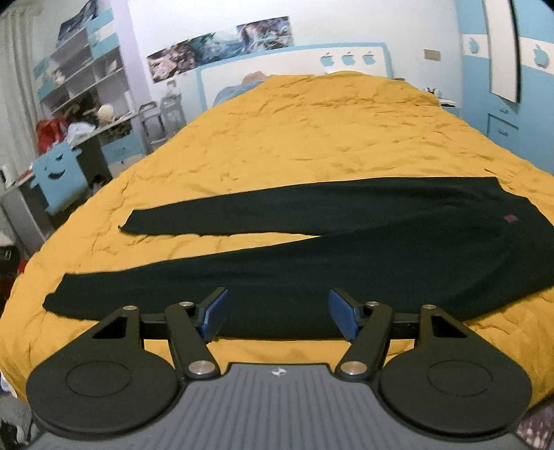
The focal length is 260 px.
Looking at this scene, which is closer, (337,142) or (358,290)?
(358,290)

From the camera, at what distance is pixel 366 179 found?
537 mm

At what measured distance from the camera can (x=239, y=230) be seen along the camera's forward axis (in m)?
0.45

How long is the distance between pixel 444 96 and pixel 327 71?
1090 millimetres

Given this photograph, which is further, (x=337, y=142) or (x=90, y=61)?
(x=90, y=61)

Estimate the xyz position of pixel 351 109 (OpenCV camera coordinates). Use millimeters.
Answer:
(366, -606, 1141)

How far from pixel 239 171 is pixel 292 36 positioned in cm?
158.6

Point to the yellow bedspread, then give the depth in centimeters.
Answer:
(311,138), 85.5 centimeters

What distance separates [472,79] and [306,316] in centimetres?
243.6

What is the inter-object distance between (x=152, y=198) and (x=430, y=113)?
125.5 cm

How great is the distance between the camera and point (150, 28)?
145.2 cm

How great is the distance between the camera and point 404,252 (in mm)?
312

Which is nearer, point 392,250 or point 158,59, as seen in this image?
point 392,250

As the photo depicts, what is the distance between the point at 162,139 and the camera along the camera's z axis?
169.6cm

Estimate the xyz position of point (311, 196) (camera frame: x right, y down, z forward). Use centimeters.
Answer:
(6.8, -7.2, 51.6)

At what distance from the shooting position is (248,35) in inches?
61.31

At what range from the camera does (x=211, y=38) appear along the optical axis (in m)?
1.57

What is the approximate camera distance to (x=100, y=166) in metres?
1.90
